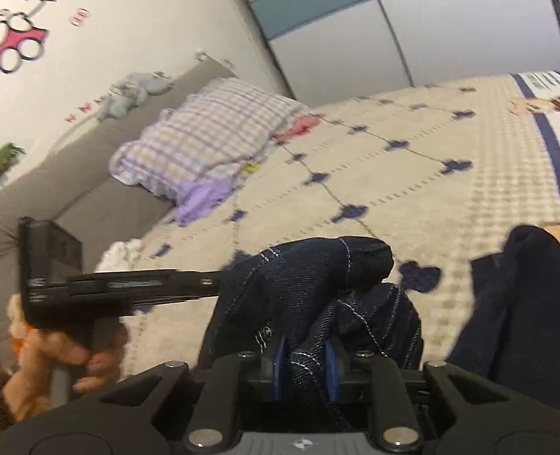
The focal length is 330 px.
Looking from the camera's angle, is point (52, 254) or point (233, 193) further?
point (233, 193)

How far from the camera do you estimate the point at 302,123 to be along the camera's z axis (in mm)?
1161

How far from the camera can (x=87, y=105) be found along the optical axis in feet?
3.54

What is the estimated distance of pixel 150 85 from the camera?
3.715ft

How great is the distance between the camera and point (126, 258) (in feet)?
2.58

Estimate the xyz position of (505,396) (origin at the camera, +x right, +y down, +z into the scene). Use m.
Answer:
(0.050, 0.037, 0.054)

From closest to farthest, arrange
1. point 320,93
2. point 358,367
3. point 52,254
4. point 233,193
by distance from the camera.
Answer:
point 358,367
point 52,254
point 233,193
point 320,93

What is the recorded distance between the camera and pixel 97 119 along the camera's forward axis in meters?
1.07

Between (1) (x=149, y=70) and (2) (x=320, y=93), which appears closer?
(1) (x=149, y=70)

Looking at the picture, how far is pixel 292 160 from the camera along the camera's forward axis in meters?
0.92

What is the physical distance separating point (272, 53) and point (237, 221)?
1.57 meters

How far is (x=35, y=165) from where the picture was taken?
899 mm

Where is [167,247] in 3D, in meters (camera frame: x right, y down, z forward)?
(-0.276, 0.045, 0.777)

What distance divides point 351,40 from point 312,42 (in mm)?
231

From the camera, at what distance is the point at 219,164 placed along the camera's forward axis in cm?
97.9

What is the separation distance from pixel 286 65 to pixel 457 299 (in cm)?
189.3

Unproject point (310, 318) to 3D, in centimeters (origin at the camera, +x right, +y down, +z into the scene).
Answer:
(1.1, 3.3, 11.7)

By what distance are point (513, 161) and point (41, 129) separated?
136.4 cm

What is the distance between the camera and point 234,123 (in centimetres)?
106.5

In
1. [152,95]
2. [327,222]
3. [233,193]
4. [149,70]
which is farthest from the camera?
[149,70]

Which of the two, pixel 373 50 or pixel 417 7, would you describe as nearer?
pixel 417 7

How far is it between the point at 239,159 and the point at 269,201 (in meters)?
0.34

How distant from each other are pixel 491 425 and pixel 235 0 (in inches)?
87.38
